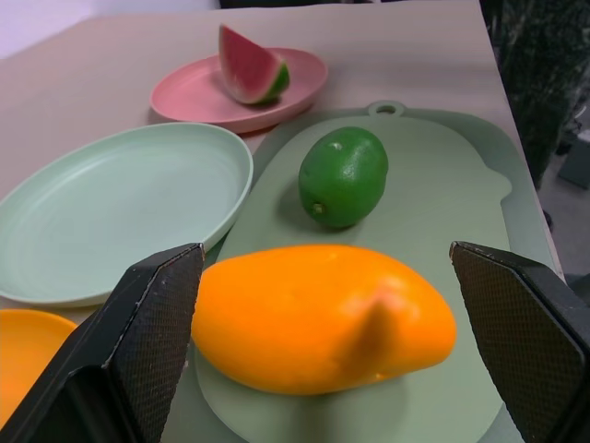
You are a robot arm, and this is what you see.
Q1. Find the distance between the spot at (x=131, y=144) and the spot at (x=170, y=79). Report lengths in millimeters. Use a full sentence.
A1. The estimated distance from the spot at (x=170, y=79) to the spot at (x=131, y=144) is 113 mm.

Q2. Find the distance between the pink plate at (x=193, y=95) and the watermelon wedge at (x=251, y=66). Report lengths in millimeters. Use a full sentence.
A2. The estimated distance from the watermelon wedge at (x=251, y=66) to the pink plate at (x=193, y=95) is 78 mm.

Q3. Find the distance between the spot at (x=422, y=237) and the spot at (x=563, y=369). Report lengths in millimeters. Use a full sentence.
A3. The estimated distance from the spot at (x=563, y=369) to the spot at (x=422, y=237) is 155 mm.

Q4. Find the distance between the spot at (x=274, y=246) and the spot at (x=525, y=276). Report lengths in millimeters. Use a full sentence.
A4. The estimated distance from the spot at (x=525, y=276) to the spot at (x=274, y=246) is 157 mm.

